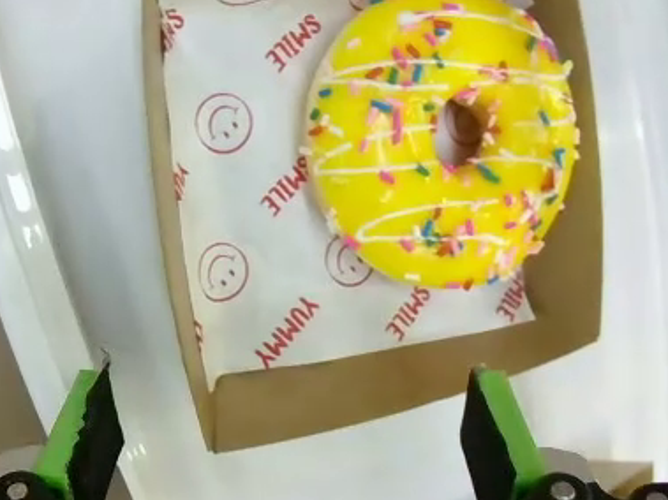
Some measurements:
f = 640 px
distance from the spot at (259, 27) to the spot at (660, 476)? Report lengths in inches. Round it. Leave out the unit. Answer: 11
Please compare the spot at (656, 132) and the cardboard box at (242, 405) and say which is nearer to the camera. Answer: cardboard box at (242, 405)
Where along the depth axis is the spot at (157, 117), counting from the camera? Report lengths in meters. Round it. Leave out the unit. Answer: 0.16
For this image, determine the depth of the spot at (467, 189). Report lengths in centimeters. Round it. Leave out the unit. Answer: 18
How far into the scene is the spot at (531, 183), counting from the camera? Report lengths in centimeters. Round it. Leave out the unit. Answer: 19
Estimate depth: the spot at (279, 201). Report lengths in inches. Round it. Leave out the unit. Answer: 8
